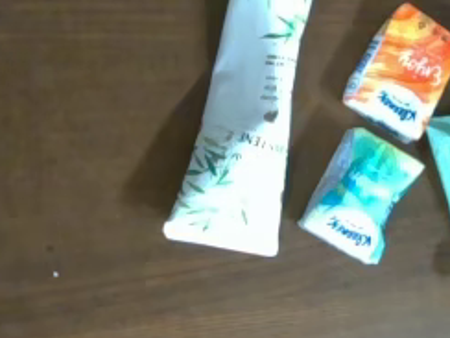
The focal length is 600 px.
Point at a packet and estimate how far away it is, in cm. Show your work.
Position in the image: (373, 172)
Edges: (335, 247), (390, 145)
Size in pixels = sqrt((390 - 335)^2 + (247 - 145)^2) = 116 px
Real size: about 7.2 cm
Distance = focal length * real size / size in pixels = 600 * 7.2 / 116 = 37.2 cm
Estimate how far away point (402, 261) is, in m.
0.405
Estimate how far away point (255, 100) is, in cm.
34.8
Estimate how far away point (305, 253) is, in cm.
39.1
